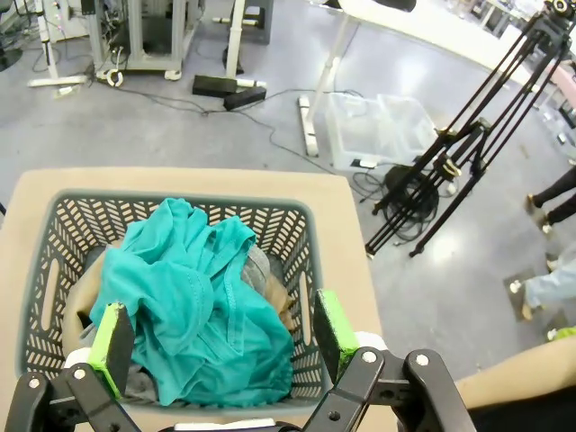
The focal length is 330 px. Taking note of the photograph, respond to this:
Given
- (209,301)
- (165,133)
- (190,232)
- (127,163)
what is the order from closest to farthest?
1. (209,301)
2. (190,232)
3. (127,163)
4. (165,133)

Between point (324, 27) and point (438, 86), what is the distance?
1.23m

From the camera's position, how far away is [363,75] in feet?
7.97

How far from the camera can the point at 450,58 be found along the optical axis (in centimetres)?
316.9

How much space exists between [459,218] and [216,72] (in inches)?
71.80

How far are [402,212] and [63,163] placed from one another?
166.0 cm

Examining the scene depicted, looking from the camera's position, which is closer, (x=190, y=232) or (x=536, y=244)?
(x=190, y=232)

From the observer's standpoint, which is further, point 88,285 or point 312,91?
point 312,91

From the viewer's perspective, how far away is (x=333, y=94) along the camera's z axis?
6.140 ft

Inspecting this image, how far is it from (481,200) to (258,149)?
150.1cm

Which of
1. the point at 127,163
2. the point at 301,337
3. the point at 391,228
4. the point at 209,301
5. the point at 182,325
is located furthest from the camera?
the point at 127,163

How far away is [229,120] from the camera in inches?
70.45

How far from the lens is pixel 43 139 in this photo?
1.45 metres

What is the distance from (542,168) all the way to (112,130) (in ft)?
11.46

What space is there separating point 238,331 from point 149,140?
158.3cm

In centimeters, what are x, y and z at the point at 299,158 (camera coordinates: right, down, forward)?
(6.3, -34.0, 174.1)

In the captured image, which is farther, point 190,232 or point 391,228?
point 391,228

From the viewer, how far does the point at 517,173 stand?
2231 mm

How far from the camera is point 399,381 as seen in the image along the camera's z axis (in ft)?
0.27

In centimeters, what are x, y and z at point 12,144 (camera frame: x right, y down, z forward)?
(-162.0, -45.6, 138.4)

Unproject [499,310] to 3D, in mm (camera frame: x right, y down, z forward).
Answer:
(1181, 495, 1503)

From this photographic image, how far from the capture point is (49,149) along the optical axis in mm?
1429

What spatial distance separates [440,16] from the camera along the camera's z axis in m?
1.37
